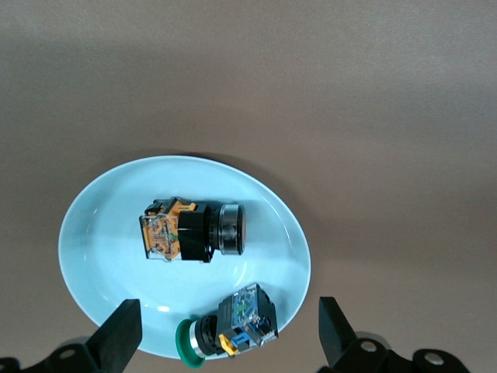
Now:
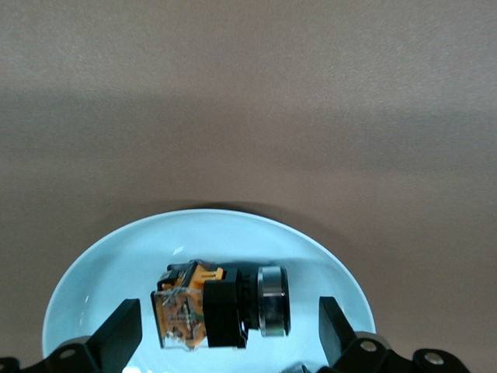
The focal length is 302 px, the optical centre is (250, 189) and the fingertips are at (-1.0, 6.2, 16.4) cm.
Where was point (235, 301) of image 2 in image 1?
[202, 227]
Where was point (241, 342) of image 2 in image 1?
[205, 258]
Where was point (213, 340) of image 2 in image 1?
[185, 255]
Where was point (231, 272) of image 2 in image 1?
[201, 206]
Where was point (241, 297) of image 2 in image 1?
[207, 224]
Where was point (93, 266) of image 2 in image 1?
[95, 196]
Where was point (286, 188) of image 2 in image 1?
[248, 144]
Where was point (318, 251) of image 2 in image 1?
[269, 195]
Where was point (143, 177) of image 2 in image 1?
[135, 128]
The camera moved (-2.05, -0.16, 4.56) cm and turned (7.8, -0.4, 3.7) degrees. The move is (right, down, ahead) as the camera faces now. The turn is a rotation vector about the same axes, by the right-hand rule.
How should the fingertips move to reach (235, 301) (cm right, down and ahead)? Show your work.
In image 1: (202, 227)
Lens distortion: small
With the camera's turn undone = (202, 227) rotated by (-7.8, 0.4, -3.7) degrees = (207, 273)
Parallax in x = 207 - 235 = -28 px
Pixels from centre = 207 - 250 = -43 px
Depth = (focal length · move right - pixels from centre · move ahead) / parallax = (302 · (-2.05) - (-43) · 4.56) / (-28) = (-619.1 - (-196.08)) / (-28) = -423.02 / (-28) = 15.1 cm
Right of the camera = (x - centre x) · depth / focal length = (235 - 250) · 15.1 / 302 = -0.8 cm
Down from the camera = (y - centre y) · depth / focal length = (301 - 189) · 15.1 / 302 = 5.6 cm
From the fingertips = (right, down, depth) - fingertips = (-0.8, 5.6, 15.1) - (-1.0, 6.2, 16.4) = (0.2, -0.6, -1.3) cm
Between the fingers? yes
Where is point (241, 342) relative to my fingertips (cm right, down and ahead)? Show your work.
In image 1: (205, 258)
Lens distortion: small
With the camera's turn undone = (205, 258) rotated by (-7.8, 0.4, -3.7) degrees = (211, 306)
Parallax in y = 306 - 342 = -36 px
Pixels from centre = 306 - 189 = 117 px
Depth = (focal length · move down - pixels from centre · move ahead) / parallax = (302 · (-0.16) - 117 · 4.56) / (-36) = (-48.32 - 533.52) / (-36) = -581.84 / (-36) = 16.2 cm
Right of the camera = (x - centre x) · depth / focal length = (241 - 250) · 16.2 / 302 = -0.5 cm
Down from the camera = (y - centre y) · depth / focal length = (342 - 189) · 16.2 / 302 = 8.2 cm
From the fingertips = (right, down, depth) - fingertips = (-0.5, 8.2, 16.2) - (-1.0, 6.2, 16.4) = (0.5, 2.0, -0.2) cm
Between the fingers? no
